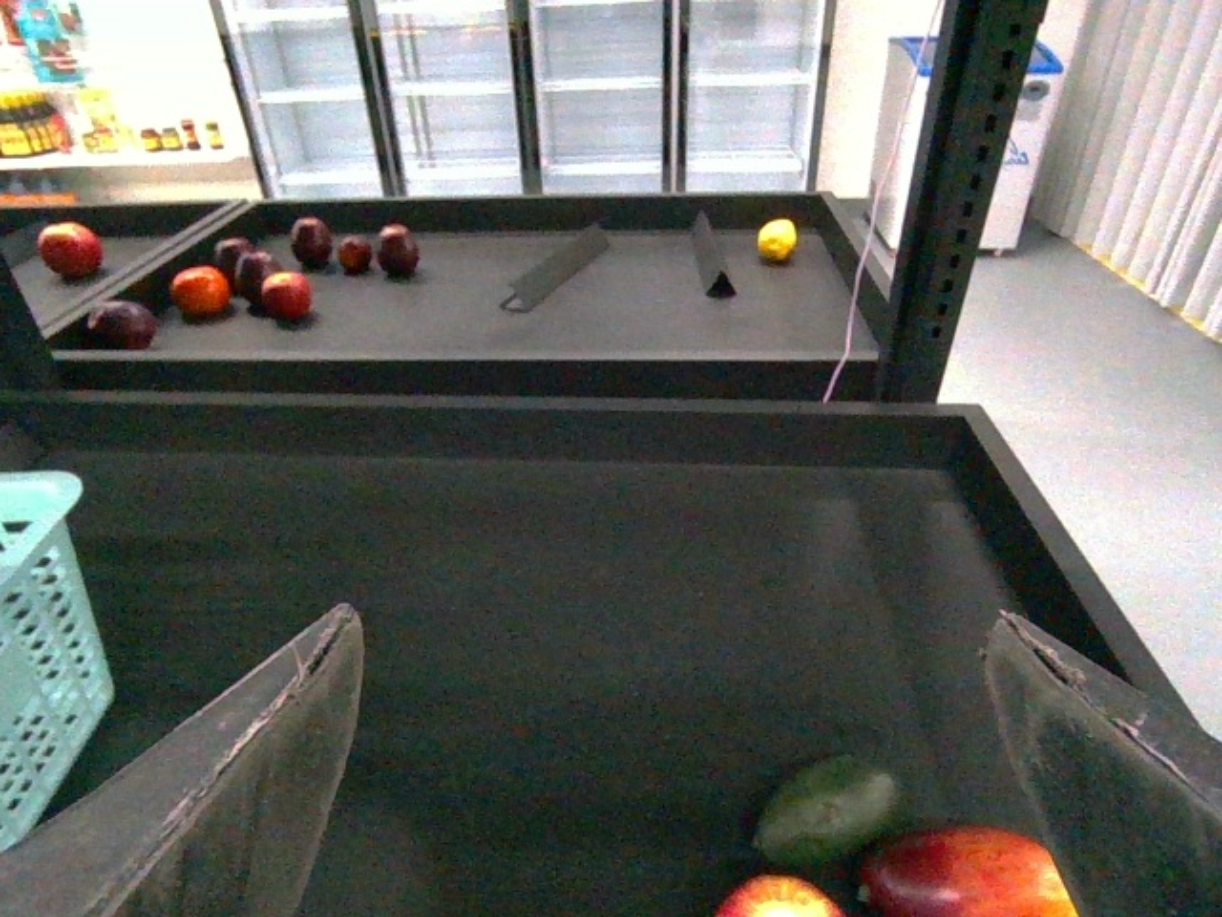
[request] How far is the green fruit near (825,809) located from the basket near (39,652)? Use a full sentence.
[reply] Measured in 3D, the distance from the green fruit near (825,809) to the basket near (39,652) is 49.9 cm.
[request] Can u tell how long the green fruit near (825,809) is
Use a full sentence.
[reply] Measured end to end, the green fruit near (825,809) is approximately 9.7 cm.
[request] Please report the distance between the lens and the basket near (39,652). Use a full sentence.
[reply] Looking through the camera, the basket near (39,652) is about 47.3 cm away.
